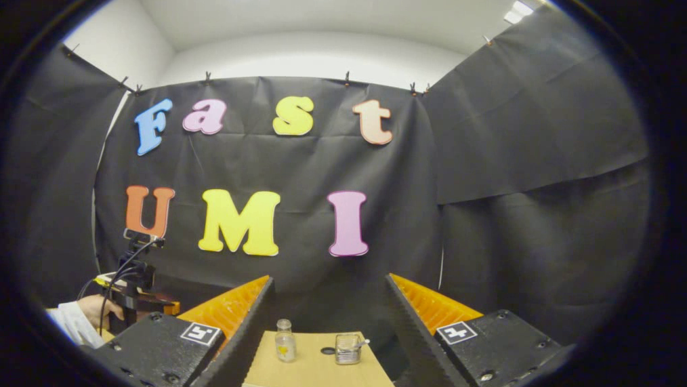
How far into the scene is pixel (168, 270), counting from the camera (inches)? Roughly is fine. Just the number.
26
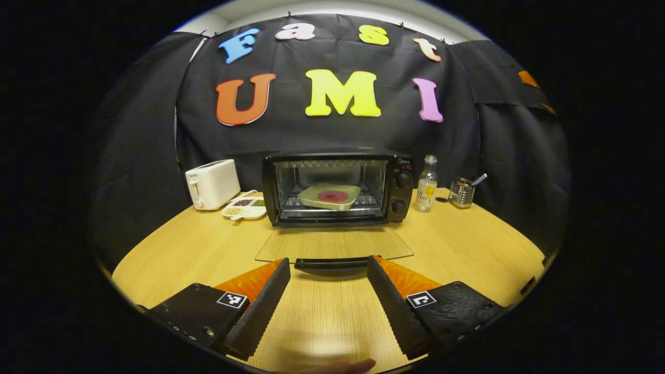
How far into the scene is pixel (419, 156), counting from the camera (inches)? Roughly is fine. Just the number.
27
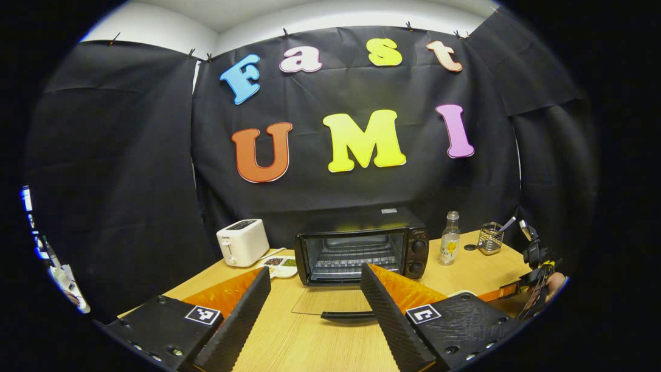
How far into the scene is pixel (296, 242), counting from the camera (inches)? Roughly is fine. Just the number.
18
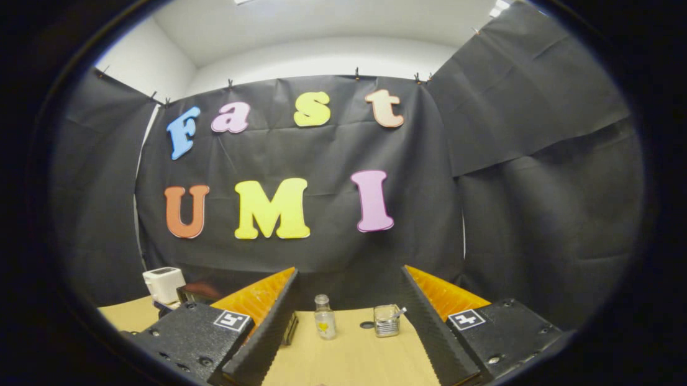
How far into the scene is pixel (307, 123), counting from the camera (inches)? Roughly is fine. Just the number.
37
